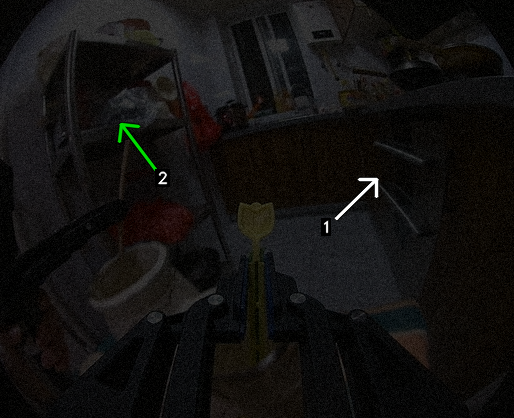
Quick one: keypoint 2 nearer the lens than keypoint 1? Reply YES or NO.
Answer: YES.
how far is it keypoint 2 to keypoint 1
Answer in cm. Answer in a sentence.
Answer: It's about 123.3 cm.
